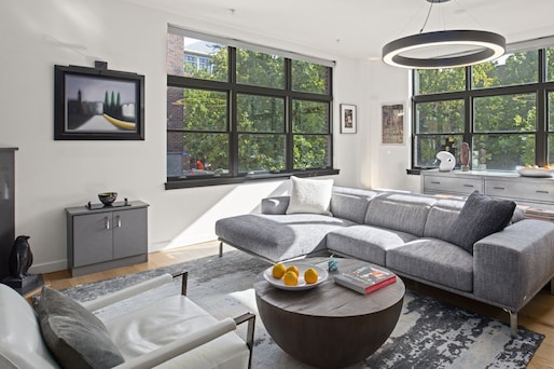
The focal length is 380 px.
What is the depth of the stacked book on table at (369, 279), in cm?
234.3
